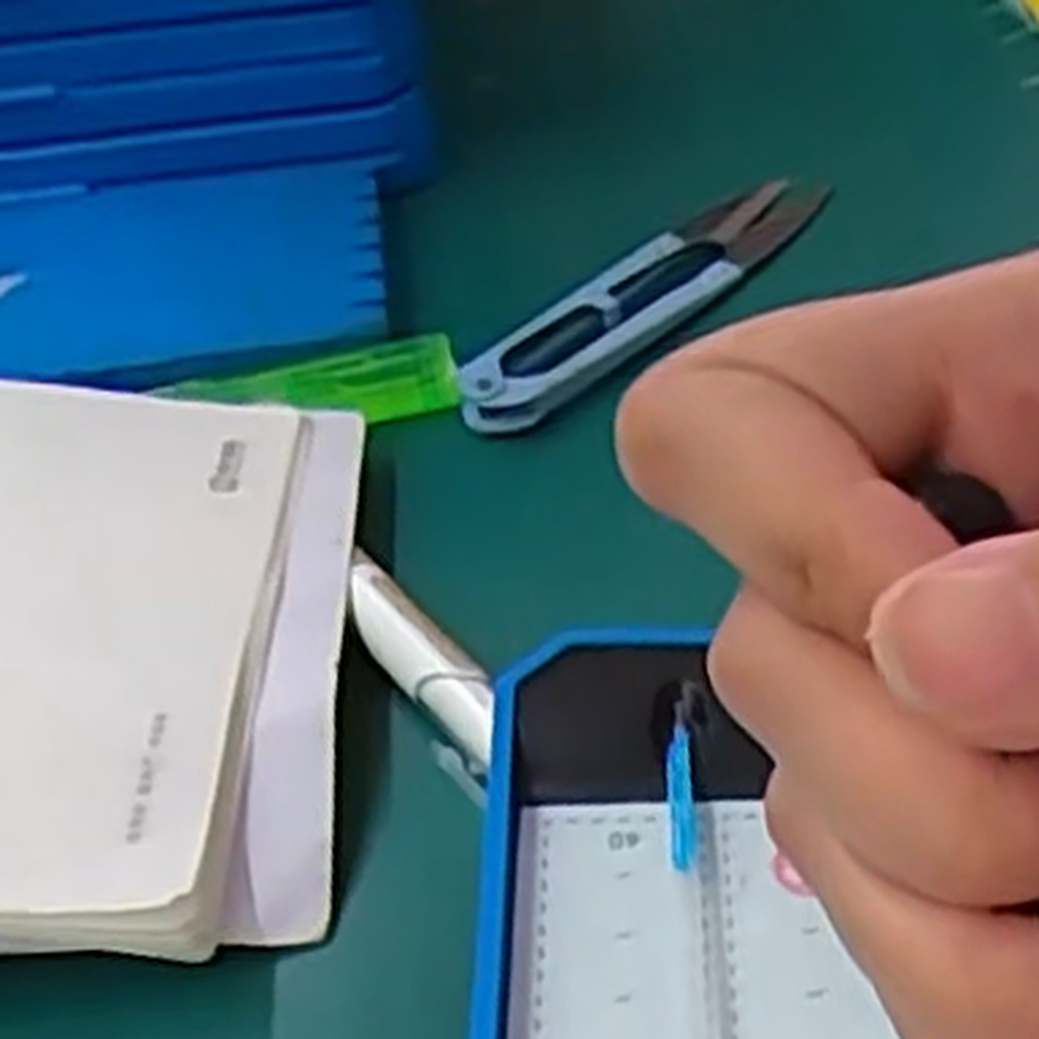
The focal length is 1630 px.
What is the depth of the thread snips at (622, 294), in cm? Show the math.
Endpoints: (463, 422), (820, 187)
True span ≈ 9.3 cm
Span in pixels = √((820 - 463)² + (422 - 187)²) = 427 px
Distance = focal length · true span / span in pixels = 1630 · 9.3 / 427 = 35.5 cm
